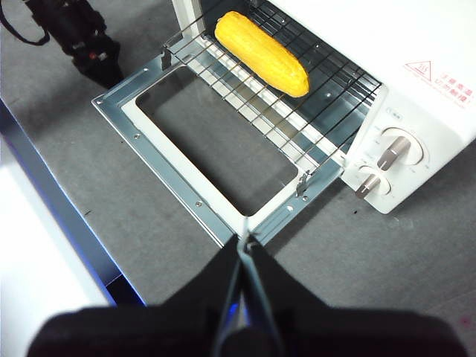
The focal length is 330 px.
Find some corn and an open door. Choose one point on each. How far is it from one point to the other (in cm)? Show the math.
Corn: at (262, 53), depth ≈ 35.8 cm
Open door: at (149, 134), depth ≈ 42.0 cm
Difference across the image ≈ 15.9 cm
Depth difference = 42.0 − 35.8 = 6.2 cm
Distance = √(difference across the image² + depth difference²) = √(15.9² + 6.2²) = 17.1 cm
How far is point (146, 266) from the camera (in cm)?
39.7
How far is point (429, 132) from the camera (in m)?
0.235
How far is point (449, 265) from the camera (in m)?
0.380
